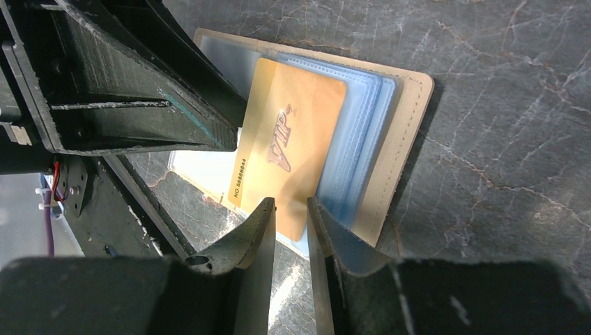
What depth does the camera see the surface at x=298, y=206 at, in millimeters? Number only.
155

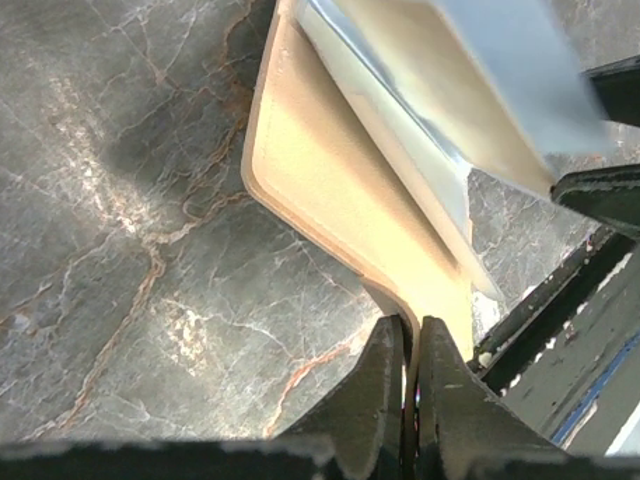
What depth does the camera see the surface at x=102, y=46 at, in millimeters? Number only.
153

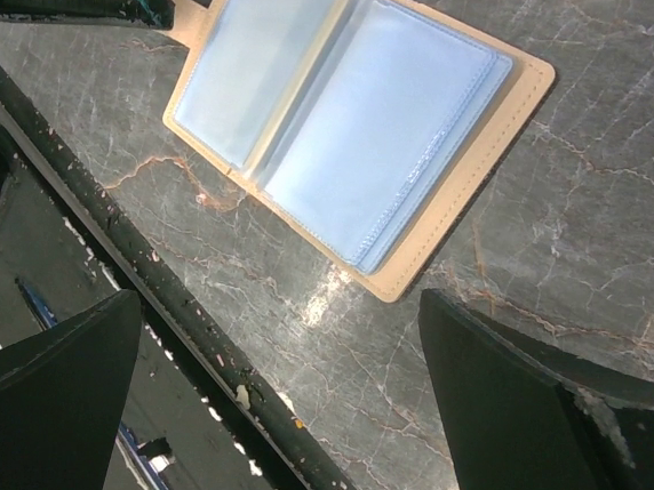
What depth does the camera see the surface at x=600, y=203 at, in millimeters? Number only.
172

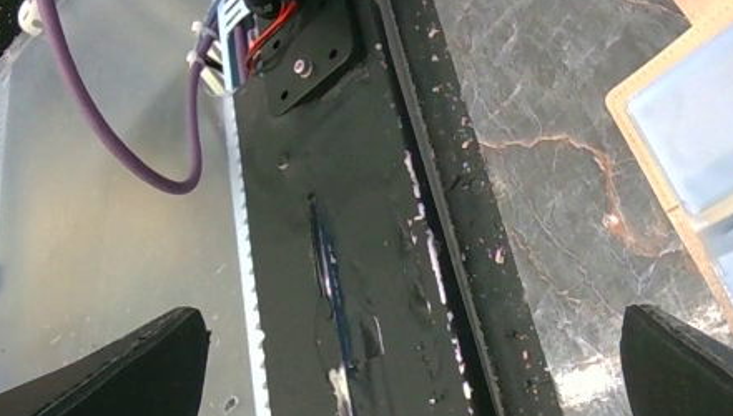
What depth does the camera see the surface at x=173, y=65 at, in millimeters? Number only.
541

